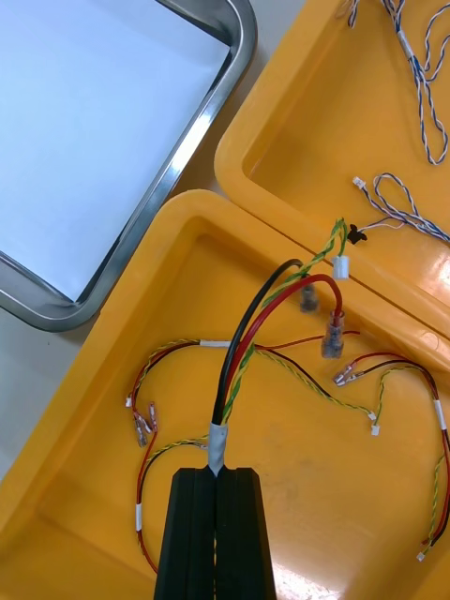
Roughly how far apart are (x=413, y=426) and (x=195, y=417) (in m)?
0.169

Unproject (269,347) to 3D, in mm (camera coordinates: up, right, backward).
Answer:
(-36, 39, -278)

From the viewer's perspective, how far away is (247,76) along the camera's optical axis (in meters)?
0.262

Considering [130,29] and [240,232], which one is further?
[130,29]

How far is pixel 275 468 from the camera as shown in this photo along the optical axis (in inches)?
11.41

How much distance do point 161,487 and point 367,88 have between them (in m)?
0.337

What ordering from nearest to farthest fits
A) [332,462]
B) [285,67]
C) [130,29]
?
[285,67] → [130,29] → [332,462]

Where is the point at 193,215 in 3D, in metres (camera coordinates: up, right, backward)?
(0.047, -0.013, -0.207)

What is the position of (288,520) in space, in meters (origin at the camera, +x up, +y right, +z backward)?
(-0.178, 0.057, -0.294)

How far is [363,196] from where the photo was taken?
266 millimetres

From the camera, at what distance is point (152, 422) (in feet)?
0.930

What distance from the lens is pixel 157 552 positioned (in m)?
0.301

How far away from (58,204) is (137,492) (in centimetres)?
23.1

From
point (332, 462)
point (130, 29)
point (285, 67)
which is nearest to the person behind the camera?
point (285, 67)

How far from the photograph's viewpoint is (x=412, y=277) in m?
0.271

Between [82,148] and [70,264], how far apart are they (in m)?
0.085

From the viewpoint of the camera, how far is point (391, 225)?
26.6cm

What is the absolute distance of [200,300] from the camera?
0.911 feet

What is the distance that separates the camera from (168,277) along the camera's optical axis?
0.274 metres

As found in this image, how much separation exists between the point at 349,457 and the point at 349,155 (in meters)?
0.228

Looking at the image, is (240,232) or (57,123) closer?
(240,232)

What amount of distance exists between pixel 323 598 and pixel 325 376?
189mm
